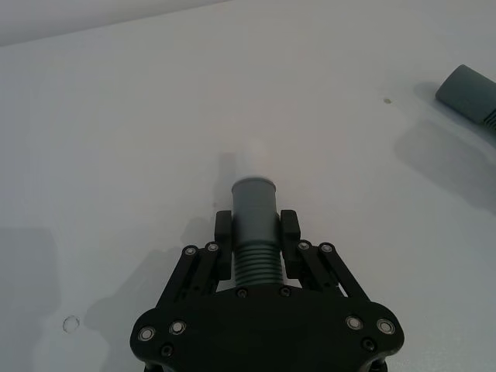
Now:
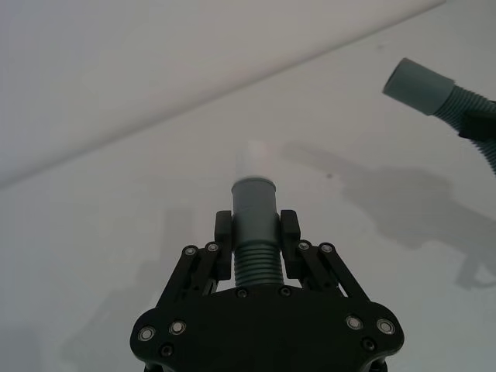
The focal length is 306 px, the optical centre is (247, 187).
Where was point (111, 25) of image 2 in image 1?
out of view
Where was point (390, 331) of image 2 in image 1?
on the gripper
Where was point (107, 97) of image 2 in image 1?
out of view
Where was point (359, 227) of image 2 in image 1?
[417, 162]
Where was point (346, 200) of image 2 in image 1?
[404, 129]
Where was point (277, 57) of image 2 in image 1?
out of view
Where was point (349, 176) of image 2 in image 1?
[410, 104]
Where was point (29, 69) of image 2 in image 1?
out of view
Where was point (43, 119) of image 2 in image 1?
out of view
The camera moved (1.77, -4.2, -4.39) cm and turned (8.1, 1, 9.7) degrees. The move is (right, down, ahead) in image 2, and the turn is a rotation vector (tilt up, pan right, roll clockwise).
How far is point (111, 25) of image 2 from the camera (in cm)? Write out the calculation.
Same point in image 1: out of view, so can't triangulate
Estimated depth ≈ 26.8 cm
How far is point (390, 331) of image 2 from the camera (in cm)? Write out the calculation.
Same point in image 1: it moves with the camera, so can't triangulate
Estimated depth ≈ 9.2 cm
